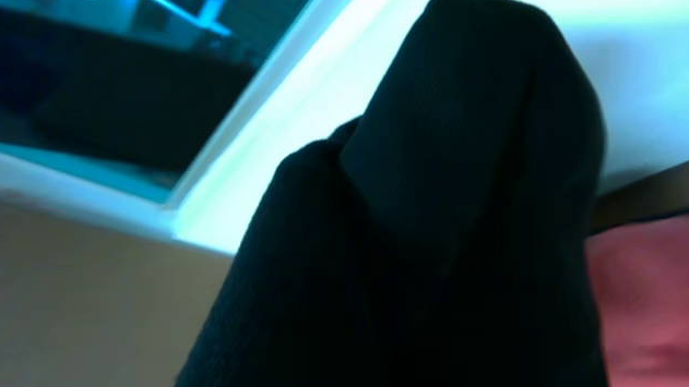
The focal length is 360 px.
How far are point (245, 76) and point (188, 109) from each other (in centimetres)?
8.9

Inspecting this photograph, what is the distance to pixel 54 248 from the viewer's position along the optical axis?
0.45 metres

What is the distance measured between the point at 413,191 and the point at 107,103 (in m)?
0.45

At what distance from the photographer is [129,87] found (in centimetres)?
39.6

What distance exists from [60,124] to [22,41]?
0.357 feet

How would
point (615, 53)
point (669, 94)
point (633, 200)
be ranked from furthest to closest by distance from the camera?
point (633, 200) → point (669, 94) → point (615, 53)

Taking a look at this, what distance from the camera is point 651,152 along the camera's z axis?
346 millimetres

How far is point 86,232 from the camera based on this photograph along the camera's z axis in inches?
19.01

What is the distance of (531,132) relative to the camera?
0.09 meters

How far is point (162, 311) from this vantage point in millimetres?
486

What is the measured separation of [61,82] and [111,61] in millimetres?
73

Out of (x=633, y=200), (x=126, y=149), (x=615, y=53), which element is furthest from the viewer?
(x=126, y=149)

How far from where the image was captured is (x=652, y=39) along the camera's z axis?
251mm

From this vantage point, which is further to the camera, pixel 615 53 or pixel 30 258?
pixel 30 258

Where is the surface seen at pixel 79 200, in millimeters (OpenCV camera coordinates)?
(-363, 9, 484)

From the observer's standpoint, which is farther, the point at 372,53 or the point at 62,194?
the point at 62,194

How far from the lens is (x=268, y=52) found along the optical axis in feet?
1.18

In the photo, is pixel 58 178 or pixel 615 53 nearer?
pixel 615 53

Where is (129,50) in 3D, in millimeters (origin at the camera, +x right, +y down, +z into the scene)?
(-221, -147, 363)

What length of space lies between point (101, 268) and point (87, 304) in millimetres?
48

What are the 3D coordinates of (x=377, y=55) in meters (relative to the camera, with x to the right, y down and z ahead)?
(0.029, -0.122, 0.312)

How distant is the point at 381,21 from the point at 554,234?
0.25m

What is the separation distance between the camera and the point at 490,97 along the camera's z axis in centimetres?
8.6
